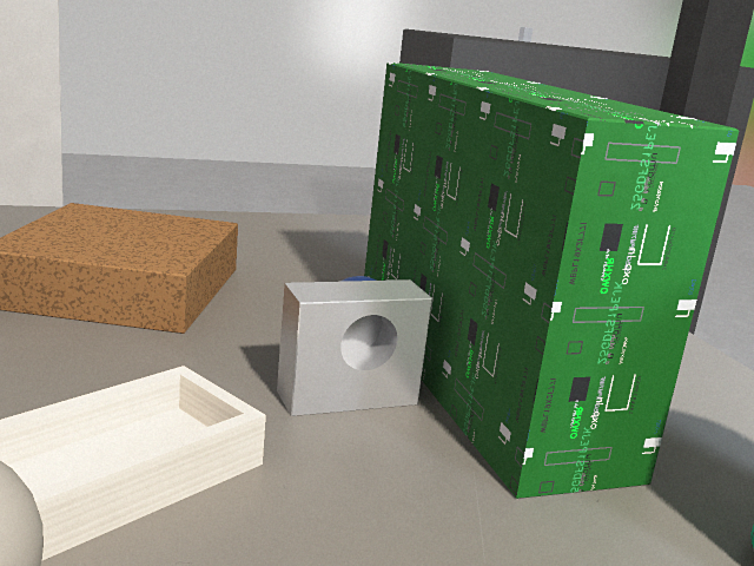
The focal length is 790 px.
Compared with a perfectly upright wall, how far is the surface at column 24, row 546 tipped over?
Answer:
14°
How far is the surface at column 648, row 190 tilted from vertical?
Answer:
0°
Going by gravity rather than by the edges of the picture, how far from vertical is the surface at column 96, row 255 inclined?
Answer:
90°
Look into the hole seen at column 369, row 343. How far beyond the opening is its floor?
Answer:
0.019 m
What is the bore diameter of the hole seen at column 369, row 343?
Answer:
0.027 m
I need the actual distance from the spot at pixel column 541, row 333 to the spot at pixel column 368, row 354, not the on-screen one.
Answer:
0.105 m
